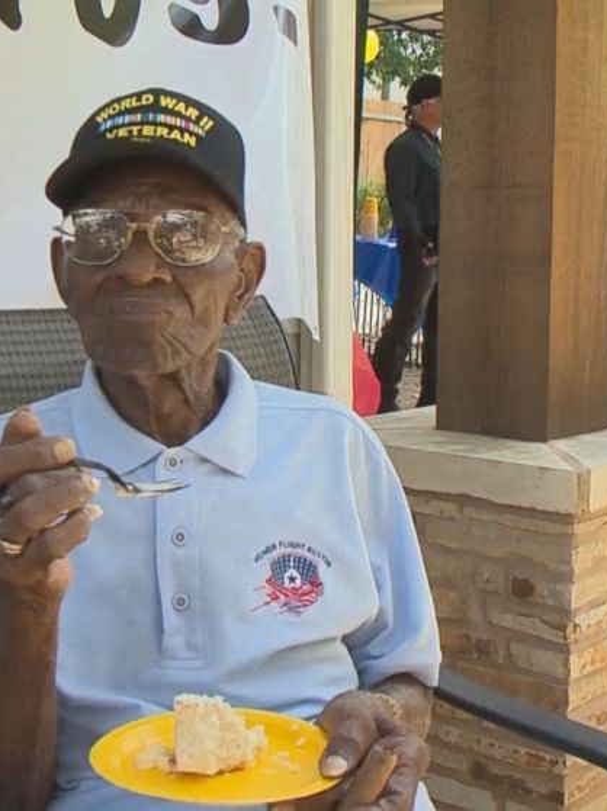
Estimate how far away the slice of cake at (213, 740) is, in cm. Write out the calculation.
Edge pixels: (172, 736), (265, 736)
Actual span: about 9.8 cm
Apparent span = 265 - 172 = 93 px
Focal length: about 1280 px
Distance = focal length * actual span / apparent span = 1280 * 9.8 / 93 = 134.9 cm
